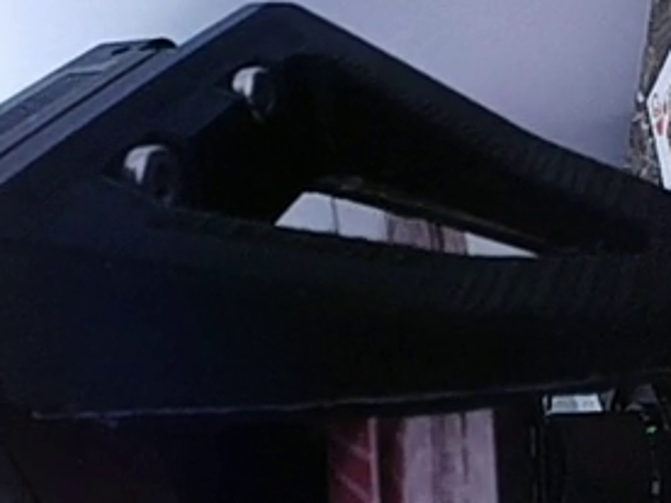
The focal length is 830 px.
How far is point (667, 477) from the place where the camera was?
396mm

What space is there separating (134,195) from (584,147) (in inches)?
20.66

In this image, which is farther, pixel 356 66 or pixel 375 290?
pixel 356 66

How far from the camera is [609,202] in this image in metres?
0.083

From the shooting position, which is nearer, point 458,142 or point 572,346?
point 572,346

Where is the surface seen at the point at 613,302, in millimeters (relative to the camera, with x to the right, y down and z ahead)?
(25, 5, 71)

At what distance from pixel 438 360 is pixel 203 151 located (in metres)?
0.035

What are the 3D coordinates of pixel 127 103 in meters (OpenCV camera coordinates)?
(-0.022, -0.016, 0.087)

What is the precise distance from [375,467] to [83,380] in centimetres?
2.8

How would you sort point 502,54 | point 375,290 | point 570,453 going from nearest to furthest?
point 375,290 < point 570,453 < point 502,54

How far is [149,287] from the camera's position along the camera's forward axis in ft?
0.230

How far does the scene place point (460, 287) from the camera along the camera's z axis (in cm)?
7.1

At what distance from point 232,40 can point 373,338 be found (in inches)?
1.92

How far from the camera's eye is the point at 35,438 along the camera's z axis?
85 mm

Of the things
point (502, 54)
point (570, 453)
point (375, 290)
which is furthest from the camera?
point (502, 54)

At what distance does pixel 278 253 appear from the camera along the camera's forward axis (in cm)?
7.1

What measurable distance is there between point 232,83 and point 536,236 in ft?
0.128

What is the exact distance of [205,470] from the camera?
0.113 meters

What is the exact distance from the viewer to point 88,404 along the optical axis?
0.247 feet

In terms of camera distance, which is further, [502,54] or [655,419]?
[502,54]

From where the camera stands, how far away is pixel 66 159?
3.05 inches

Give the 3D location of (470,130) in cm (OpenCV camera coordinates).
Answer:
(1.5, -1.4, 9.3)

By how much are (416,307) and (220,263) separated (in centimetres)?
1.7
